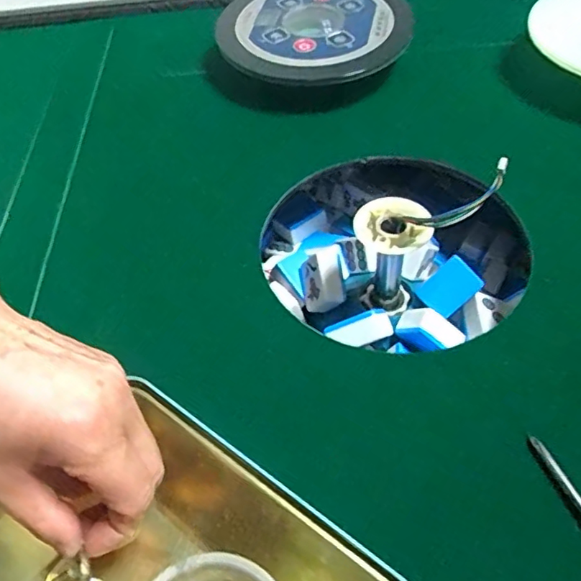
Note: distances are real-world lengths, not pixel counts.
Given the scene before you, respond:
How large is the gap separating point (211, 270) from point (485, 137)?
0.26 meters

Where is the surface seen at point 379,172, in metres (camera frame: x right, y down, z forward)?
(0.084, -0.112, 0.528)

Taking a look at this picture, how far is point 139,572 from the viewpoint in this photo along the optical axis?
0.29 m

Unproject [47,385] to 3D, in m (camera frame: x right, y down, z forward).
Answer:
(-0.101, 0.039, 0.231)

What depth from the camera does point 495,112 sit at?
1.594 ft

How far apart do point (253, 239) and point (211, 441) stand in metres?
0.17

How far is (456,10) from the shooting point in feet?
2.00

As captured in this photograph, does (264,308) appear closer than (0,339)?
No

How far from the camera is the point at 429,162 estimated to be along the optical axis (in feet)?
1.55

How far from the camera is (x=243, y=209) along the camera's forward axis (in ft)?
1.46

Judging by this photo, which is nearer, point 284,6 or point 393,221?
point 393,221

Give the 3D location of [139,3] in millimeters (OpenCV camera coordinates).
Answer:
(-180, -341, 663)

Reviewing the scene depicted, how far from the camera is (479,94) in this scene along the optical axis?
513 millimetres

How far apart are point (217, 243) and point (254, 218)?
0.117 ft

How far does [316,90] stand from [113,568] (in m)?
0.43

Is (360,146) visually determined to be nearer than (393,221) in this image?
No

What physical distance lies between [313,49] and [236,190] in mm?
164

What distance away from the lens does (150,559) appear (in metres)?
0.29

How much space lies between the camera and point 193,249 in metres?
0.42

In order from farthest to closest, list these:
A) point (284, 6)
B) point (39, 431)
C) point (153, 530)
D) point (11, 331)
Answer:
point (284, 6)
point (153, 530)
point (11, 331)
point (39, 431)

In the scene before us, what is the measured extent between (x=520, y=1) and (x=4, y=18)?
58.7cm

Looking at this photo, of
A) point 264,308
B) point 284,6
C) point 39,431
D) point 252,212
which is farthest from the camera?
point 284,6

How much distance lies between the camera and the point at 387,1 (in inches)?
21.86
